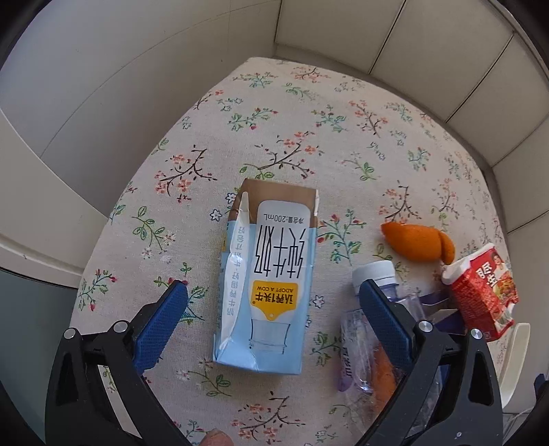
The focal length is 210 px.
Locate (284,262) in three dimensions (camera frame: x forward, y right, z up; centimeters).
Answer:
(12.2, 0.6, -2.2)

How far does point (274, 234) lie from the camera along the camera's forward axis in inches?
5.06

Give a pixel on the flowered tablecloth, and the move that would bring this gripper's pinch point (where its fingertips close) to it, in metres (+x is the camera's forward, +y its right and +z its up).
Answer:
(309,137), offset (0.063, 0.034, 0.119)

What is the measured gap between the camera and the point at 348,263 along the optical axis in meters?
0.159

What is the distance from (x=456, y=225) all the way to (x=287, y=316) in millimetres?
235

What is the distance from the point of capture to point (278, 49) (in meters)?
0.665

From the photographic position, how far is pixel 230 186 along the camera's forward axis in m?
0.167

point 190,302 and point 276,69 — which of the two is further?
point 276,69

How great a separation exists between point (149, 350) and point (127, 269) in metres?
0.095

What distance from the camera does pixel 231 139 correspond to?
0.604 feet

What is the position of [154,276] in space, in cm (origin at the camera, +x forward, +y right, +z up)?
(13.4, -8.7, -3.8)

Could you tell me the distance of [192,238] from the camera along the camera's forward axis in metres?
0.149

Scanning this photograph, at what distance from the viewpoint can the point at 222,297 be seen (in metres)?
0.115

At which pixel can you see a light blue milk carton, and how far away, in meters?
[271,285], 0.118 meters

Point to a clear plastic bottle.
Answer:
(364,340)

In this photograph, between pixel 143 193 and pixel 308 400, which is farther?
pixel 143 193

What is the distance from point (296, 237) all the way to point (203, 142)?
0.127 meters

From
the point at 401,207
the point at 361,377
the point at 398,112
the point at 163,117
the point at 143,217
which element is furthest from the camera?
the point at 163,117

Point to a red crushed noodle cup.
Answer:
(480, 292)

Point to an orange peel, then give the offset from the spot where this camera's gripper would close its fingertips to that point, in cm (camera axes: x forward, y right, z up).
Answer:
(417, 242), offset (2.2, 12.3, 1.9)

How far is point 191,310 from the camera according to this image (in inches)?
5.14

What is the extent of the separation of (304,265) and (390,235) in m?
0.088
